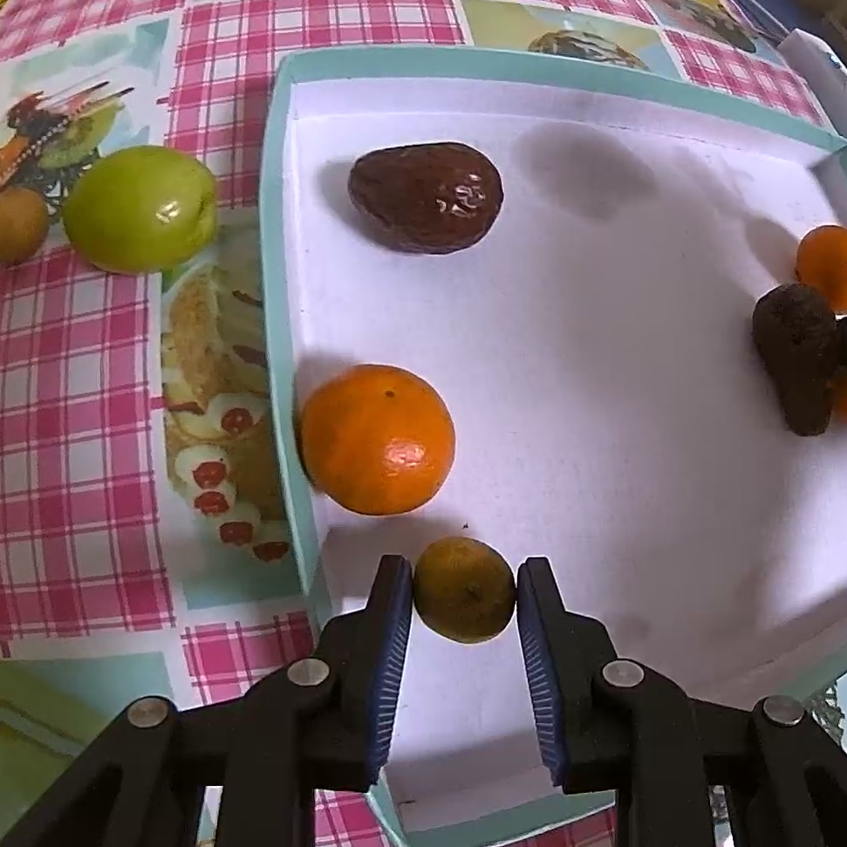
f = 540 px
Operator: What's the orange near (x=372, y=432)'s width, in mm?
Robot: It measures about 35 mm.
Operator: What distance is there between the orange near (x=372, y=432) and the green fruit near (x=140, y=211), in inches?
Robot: About 3 in, straight-line.
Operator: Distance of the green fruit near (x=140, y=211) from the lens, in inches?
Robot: Close to 5 in.
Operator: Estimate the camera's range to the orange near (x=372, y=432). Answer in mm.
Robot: Estimated at 114 mm.
